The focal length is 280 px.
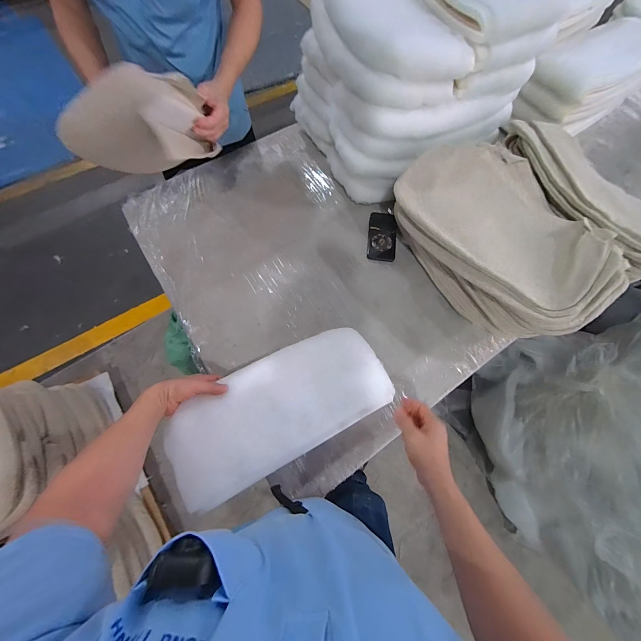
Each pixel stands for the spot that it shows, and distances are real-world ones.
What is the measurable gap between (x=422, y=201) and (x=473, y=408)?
1.08 metres

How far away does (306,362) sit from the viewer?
0.64m

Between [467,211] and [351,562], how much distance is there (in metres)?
0.67

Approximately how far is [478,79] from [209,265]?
0.80 m

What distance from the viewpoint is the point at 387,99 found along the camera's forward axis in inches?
24.16

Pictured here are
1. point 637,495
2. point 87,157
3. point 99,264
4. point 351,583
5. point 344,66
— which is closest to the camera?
point 351,583

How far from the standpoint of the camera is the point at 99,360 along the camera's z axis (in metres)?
1.46

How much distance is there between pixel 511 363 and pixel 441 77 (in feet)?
3.89

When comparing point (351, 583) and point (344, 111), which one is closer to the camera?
point (351, 583)

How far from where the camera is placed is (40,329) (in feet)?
5.14

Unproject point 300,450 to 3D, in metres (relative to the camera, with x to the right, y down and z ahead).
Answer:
(-0.041, 0.269, 0.583)

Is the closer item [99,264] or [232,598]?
[232,598]

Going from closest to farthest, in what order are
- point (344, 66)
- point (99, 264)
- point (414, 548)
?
point (344, 66) → point (414, 548) → point (99, 264)

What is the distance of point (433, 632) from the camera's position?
215 millimetres

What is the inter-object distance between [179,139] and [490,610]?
888 millimetres

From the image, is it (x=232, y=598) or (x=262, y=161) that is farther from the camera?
(x=262, y=161)

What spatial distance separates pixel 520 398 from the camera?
113.3cm

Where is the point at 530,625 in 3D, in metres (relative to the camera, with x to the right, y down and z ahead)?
(0.229, 0.332, 0.307)

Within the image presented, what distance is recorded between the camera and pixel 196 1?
0.64 metres

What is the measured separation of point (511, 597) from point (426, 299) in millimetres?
580

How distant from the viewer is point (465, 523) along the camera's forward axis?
0.39 metres

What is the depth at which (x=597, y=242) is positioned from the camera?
0.57 m

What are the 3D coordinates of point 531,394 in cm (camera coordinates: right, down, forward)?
(82.6, 29.0, 110.4)
